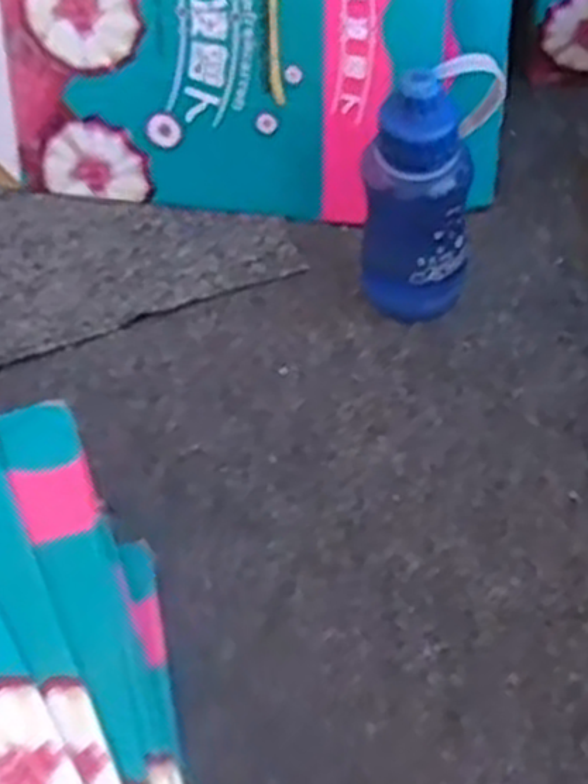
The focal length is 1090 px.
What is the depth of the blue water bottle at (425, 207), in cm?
81.3
